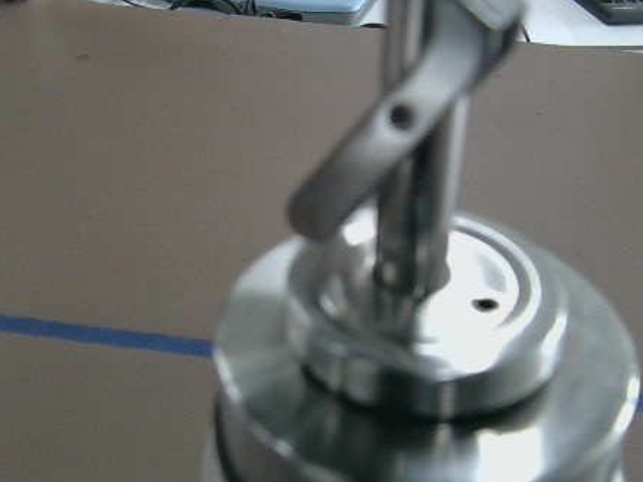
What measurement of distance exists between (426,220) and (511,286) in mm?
23

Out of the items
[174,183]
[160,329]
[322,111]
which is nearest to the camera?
[160,329]

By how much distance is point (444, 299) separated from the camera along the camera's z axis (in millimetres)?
131

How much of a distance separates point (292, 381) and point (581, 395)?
2.15 inches

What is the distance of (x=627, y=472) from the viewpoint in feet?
0.891

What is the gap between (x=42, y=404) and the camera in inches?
11.22

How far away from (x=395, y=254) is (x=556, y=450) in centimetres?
4.5

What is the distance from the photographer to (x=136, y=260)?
359mm

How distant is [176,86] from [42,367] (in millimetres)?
278

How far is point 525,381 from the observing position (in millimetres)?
123

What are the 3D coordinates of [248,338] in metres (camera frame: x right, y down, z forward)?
(-0.015, 0.020, 0.140)

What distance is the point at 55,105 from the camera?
484mm

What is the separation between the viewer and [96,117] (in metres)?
0.474

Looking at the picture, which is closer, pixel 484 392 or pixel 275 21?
pixel 484 392

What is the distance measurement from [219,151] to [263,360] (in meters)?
0.327

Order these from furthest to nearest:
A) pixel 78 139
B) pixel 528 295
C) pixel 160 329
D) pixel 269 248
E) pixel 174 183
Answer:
pixel 78 139 > pixel 174 183 > pixel 269 248 > pixel 160 329 > pixel 528 295

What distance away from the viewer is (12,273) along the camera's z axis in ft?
1.137

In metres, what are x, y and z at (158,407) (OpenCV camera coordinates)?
(-0.068, 0.070, 0.286)

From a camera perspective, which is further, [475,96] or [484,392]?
[475,96]

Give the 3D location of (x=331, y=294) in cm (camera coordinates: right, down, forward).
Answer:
(0.2, 1.0, 13.3)

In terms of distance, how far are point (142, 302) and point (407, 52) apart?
249mm

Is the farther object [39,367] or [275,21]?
[275,21]

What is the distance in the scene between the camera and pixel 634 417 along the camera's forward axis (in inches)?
11.54
